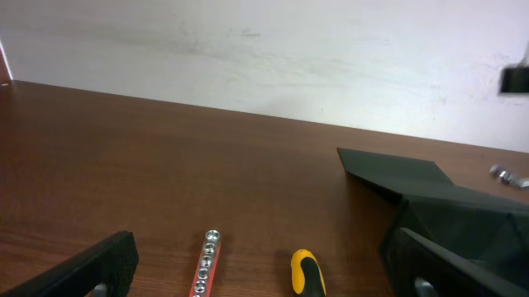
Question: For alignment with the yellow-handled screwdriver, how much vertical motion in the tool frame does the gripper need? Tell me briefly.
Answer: Should be 0.139 metres down.

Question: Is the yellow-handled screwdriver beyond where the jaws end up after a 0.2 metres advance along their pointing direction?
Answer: No.

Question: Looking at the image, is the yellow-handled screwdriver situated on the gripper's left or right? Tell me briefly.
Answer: I'm going with right.

